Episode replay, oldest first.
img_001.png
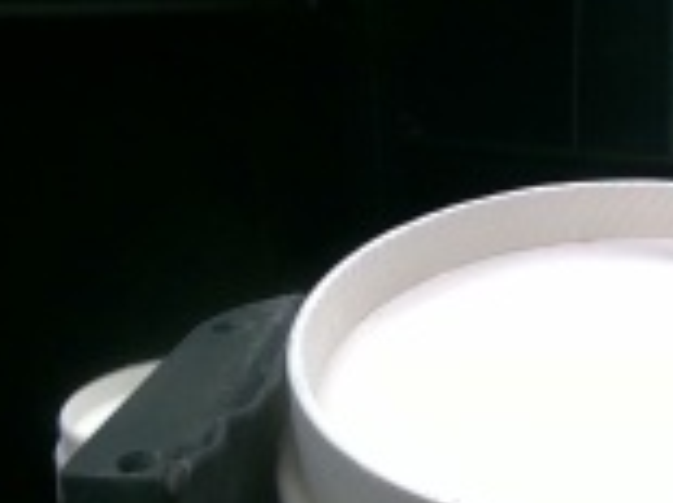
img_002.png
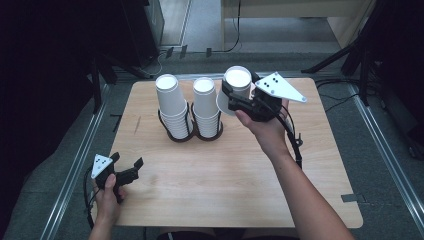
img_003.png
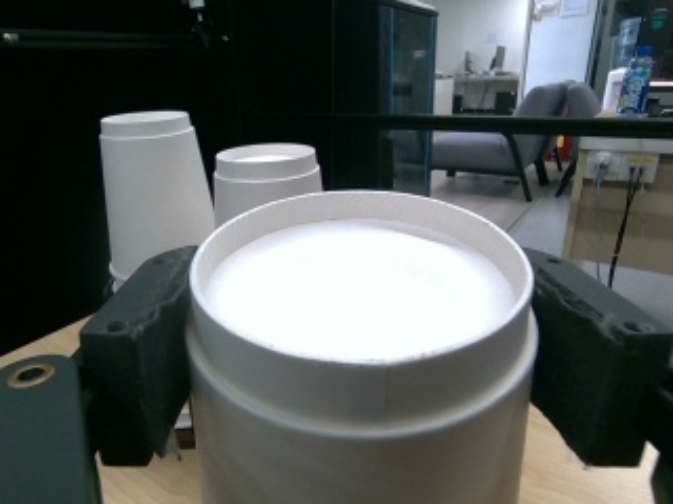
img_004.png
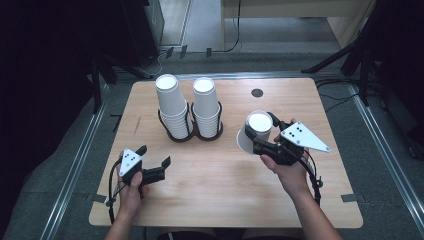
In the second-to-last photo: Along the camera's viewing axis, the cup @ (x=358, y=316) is 0.08 m out.
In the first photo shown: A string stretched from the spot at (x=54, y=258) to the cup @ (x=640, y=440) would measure 1.23 m.
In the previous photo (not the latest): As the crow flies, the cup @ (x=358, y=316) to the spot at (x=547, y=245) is 2.78 m.
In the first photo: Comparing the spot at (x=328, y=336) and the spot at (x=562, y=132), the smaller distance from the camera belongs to the spot at (x=328, y=336).
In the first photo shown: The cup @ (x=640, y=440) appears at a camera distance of 0.08 m.
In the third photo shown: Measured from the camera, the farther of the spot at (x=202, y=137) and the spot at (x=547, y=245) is the spot at (x=547, y=245).
